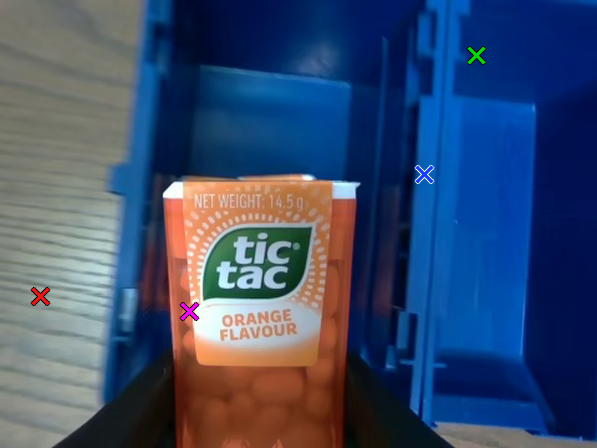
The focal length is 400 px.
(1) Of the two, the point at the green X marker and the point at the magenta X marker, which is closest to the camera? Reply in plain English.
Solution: The point at the magenta X marker sits closer.
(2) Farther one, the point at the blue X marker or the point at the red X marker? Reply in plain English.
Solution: Probably the point at the red X marker.
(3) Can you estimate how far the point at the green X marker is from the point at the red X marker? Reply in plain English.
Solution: Straight line: 235 mm.
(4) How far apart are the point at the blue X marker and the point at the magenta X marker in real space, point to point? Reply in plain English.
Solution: I get 90 mm.
